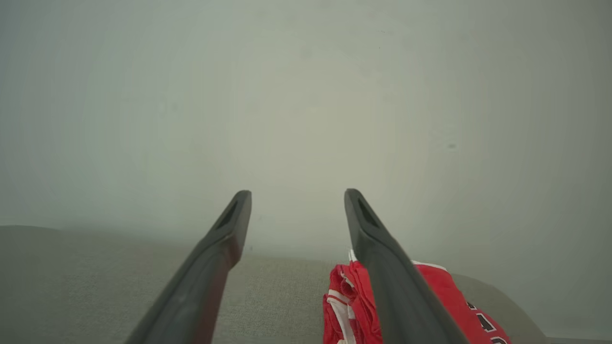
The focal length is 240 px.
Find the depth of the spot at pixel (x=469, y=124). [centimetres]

39.6 centimetres

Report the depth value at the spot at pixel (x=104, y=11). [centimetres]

38.7 centimetres

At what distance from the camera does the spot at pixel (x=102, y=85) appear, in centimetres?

42.7 centimetres

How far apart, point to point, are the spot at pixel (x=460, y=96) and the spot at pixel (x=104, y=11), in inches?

24.5 inches

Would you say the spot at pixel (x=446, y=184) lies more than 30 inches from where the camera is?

no

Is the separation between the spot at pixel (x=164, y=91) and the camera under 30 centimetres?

no

